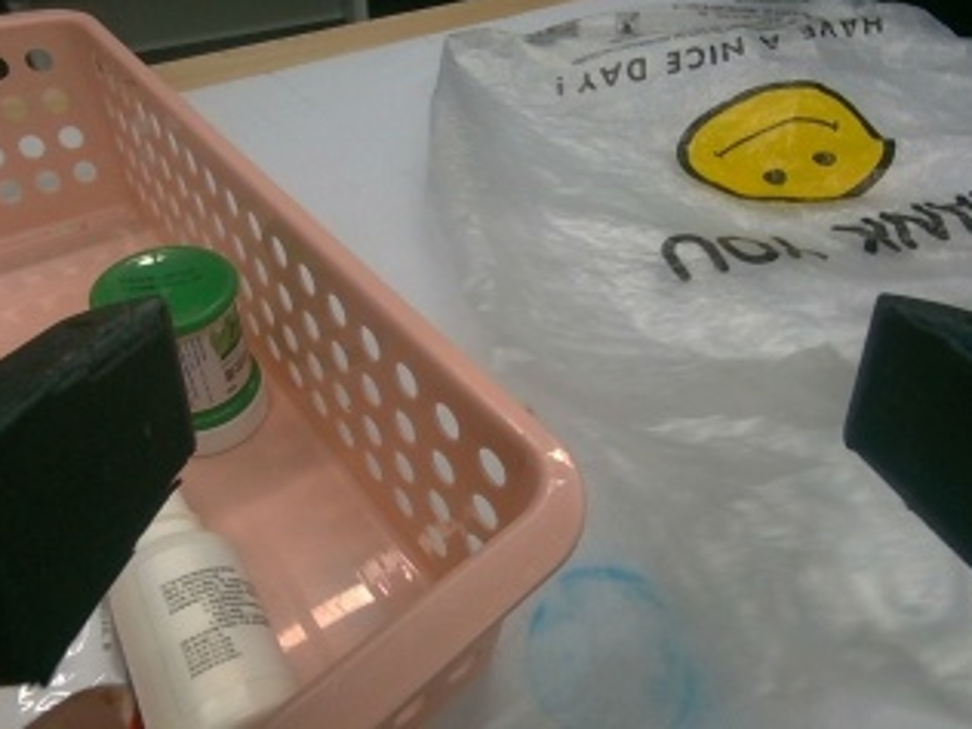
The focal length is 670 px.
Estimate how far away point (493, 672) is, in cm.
17.5
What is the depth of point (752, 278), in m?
0.298
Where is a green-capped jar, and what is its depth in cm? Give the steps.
Pixel: (186, 275)
Endpoints: (139, 253), (259, 421)
Size in the image = √((259 − 139)² + (421 − 253)²) = 206 px
True size ≈ 6.2 cm
Distance from the camera = focal length × true size / size in the image = 670 × 6.2 / 206 = 20.2 cm
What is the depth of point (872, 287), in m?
0.298
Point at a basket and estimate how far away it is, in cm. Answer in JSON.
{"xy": [392, 502], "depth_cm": 18.9}
